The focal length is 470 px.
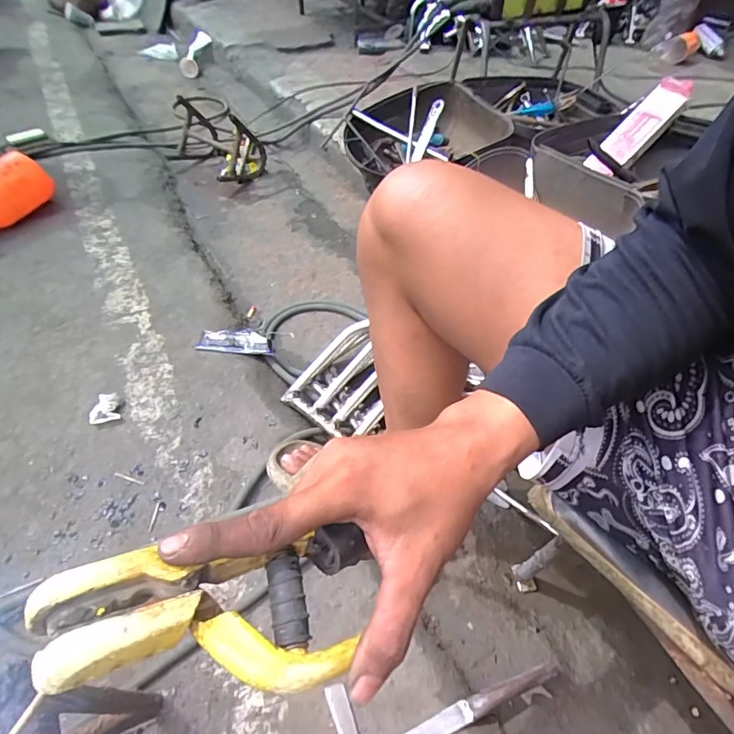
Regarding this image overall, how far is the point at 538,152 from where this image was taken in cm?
101.2

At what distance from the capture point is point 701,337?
0.31 meters

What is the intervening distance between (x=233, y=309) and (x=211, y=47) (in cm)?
187.8

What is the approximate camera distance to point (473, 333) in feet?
1.36

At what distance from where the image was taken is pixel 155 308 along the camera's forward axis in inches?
40.57

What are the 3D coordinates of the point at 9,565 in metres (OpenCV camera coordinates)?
(-0.508, 0.282, 0.663)

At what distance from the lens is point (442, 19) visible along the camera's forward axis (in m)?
1.60

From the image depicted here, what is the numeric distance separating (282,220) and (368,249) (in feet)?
3.37

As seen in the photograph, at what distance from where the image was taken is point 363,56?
194.5 centimetres

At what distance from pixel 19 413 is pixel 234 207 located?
0.86 metres

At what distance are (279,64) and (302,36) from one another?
1.168ft

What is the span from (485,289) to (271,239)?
104.9 centimetres

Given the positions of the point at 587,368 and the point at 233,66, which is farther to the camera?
the point at 233,66

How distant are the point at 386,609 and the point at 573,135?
3.947 feet

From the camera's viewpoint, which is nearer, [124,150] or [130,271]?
[130,271]

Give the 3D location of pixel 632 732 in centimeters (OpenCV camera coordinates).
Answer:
(34.0, 46.9, 59.8)

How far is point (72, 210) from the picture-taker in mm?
1314

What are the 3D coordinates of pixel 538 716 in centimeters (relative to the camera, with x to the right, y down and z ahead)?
(22.4, 45.6, 60.9)

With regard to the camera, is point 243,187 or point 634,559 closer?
point 634,559

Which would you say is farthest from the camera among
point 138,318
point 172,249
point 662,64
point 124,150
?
point 662,64

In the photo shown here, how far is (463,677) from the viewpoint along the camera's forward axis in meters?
0.61

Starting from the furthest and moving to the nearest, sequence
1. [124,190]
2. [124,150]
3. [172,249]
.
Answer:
[124,150], [124,190], [172,249]

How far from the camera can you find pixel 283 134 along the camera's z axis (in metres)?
1.66
